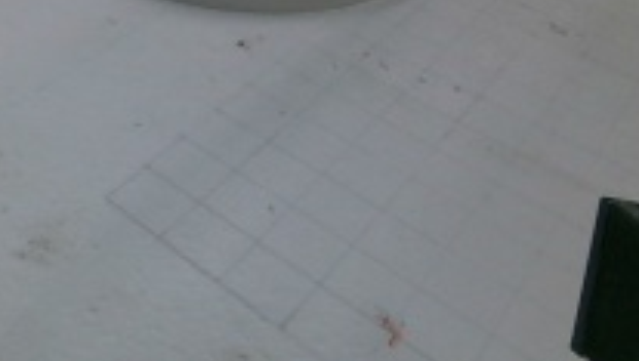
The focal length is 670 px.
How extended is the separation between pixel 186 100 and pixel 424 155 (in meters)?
0.09

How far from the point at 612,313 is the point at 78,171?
178mm

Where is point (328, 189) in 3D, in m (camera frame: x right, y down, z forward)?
(0.002, 0.003, 0.234)

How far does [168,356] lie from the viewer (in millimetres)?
179

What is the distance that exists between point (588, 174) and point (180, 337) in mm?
163

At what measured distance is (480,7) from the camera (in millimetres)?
333

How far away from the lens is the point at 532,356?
0.20 metres

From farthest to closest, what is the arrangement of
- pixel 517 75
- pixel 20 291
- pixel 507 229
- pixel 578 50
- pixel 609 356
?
pixel 578 50 → pixel 517 75 → pixel 507 229 → pixel 20 291 → pixel 609 356

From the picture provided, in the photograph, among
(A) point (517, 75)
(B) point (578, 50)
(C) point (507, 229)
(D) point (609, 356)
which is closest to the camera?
(D) point (609, 356)

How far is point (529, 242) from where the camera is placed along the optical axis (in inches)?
9.28

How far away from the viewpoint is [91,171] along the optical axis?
21.8 cm

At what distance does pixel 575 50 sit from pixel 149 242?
0.701ft

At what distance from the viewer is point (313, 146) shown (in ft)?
0.81

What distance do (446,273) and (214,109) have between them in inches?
3.96

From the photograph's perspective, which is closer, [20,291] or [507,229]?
[20,291]

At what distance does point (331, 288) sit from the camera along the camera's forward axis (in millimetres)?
207

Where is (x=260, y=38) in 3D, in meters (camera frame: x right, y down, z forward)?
(-0.026, -0.060, 0.286)

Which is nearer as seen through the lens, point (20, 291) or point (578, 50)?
point (20, 291)

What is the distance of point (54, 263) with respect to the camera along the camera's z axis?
0.19 m

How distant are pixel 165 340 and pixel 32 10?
169mm

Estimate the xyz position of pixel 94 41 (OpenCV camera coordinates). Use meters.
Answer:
(-0.093, -0.058, 0.265)

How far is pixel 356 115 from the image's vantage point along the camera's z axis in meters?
0.26

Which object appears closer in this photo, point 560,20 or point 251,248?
point 251,248
